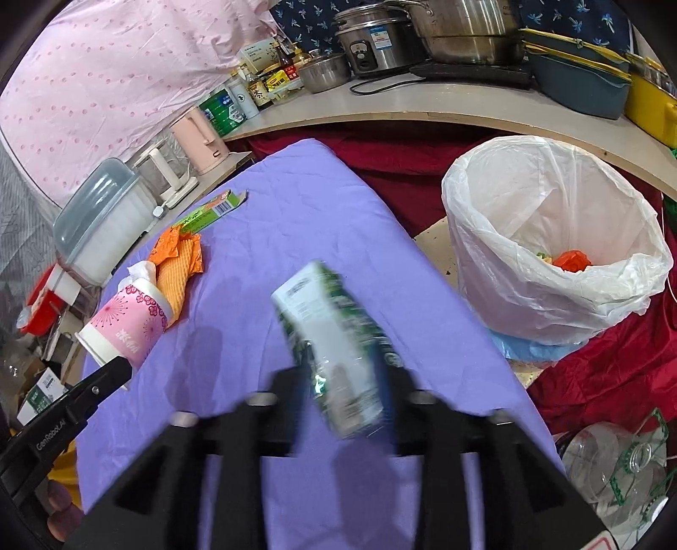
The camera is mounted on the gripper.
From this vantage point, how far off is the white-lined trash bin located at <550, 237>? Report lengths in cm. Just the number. 30.5
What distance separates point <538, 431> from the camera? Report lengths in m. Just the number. 0.113
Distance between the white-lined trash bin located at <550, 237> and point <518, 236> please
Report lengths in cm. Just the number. 5.7
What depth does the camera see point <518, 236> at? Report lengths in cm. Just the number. 33.7
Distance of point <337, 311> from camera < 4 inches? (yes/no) No
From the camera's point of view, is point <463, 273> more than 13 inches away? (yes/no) No
